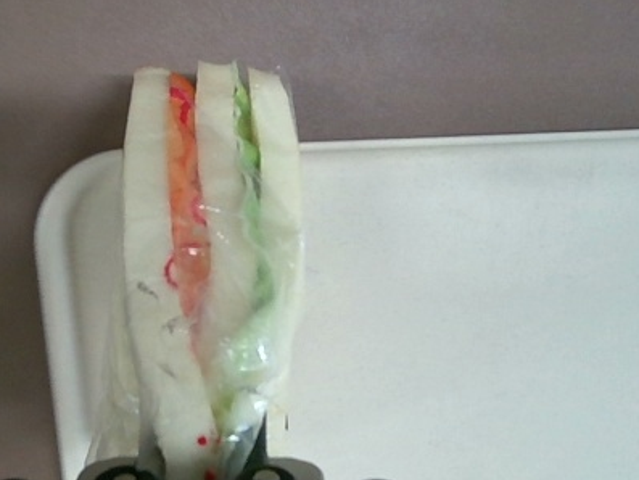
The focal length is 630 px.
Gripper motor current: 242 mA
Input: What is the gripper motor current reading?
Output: 242 mA
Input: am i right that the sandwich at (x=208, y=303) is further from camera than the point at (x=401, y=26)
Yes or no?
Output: No
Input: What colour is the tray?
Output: white
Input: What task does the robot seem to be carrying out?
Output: picking up or placing a wrapped sandwich
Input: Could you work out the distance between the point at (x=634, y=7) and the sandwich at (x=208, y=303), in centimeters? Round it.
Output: 24 centimetres
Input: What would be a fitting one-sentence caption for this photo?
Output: A gripper reaches a plastic-wrapped sandwich at the edge of a white tray.
